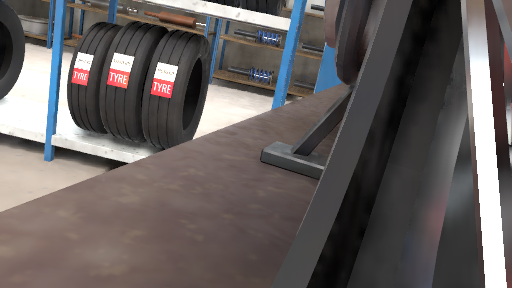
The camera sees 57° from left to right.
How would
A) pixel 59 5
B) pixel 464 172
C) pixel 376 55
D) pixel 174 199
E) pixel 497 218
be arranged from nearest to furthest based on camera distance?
pixel 497 218 → pixel 464 172 → pixel 376 55 → pixel 174 199 → pixel 59 5

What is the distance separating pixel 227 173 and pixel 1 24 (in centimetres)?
267.6

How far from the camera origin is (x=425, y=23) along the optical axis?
0.950 feet

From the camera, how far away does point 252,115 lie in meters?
4.227

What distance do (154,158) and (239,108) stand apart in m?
3.845

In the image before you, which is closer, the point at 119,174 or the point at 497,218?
the point at 497,218

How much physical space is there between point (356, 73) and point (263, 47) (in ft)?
15.257

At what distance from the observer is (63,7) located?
2125mm

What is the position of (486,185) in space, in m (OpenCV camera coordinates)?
(0.038, 0.007, 0.078)

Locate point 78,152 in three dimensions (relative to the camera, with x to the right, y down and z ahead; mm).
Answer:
(-951, 46, 2525)

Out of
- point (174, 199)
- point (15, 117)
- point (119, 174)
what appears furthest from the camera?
point (15, 117)

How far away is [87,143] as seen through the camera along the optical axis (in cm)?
227.6

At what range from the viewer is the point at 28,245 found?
0.345m

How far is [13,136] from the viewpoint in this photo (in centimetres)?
256.0

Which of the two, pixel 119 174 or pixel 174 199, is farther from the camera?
pixel 119 174

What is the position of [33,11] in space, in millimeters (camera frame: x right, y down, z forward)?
(-2774, -1652, 5872)

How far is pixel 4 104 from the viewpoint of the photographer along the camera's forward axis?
8.777ft

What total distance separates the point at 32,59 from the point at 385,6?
503.1 cm

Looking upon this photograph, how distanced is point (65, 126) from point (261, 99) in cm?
278.9

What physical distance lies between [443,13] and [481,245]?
0.860 feet

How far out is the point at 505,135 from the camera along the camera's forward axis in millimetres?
79

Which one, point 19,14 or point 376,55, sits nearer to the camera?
point 376,55

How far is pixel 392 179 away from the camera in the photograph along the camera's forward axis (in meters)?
0.279
